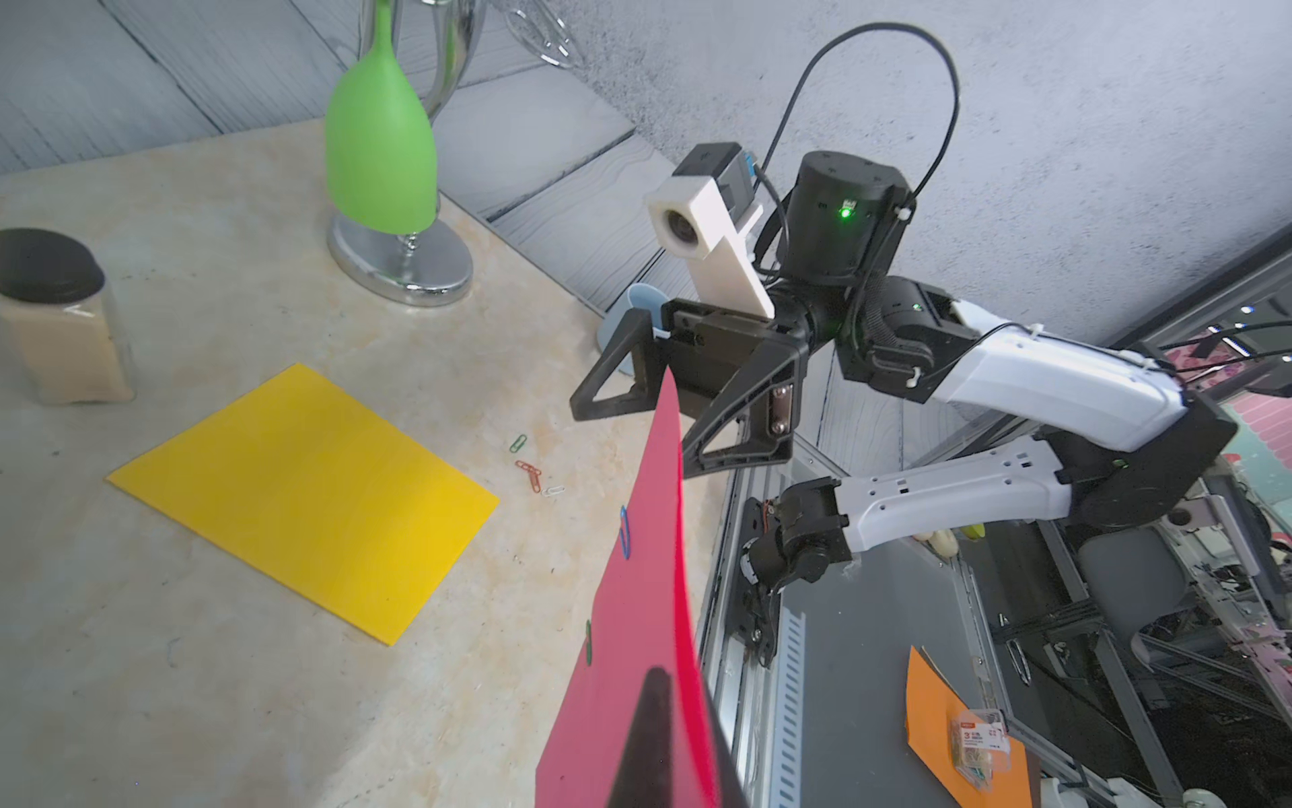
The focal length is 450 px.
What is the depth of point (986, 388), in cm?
33.7
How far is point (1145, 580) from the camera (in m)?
1.410
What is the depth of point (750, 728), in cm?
46.0
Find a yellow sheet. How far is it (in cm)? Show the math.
Position in the image: (293, 478)
Endpoints: (256, 568), (355, 400)
Apparent size = √((355 - 256)² + (568 - 400)²) = 195 px
Real size ≈ 14.8 cm
Depth = focal length × real size / apparent size = 450 × 14.8 / 195 = 34.2 cm
